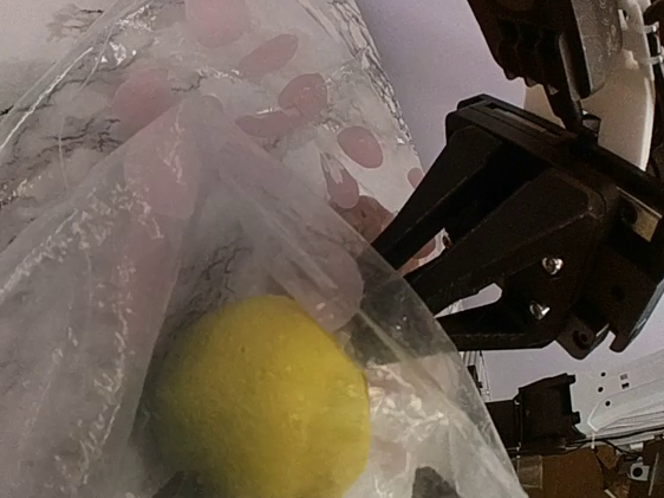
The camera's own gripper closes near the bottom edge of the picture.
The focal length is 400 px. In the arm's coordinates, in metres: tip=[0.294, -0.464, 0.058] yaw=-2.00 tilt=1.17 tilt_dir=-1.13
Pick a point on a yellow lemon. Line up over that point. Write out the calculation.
Yellow lemon: pixel (264, 407)
Where the gripper would land: (300, 489)
Error right in the picture ~ -0.009 m
Error up in the picture ~ 0.021 m
Picture right, in the arm's axes = (cos(yaw), sin(yaw)) = (cos(-2.00), sin(-2.00)) = (-0.416, -0.909)
Picture up, in the arm's axes = (-sin(yaw), cos(yaw)) = (0.909, -0.416)
Move = error right * picture right + error up * picture up = -0.009 * (-0.416, -0.909) + 0.021 * (0.909, -0.416) = (0.023, -0.001) m
Goal = tip + move = (0.294, -0.464) + (0.023, -0.001) = (0.317, -0.465) m
Length of the move = sqrt(0.023**2 + (-0.001)**2) = 0.023 m
Lined up already (within 0.02 m)? 0.023 >= 0.02, so no
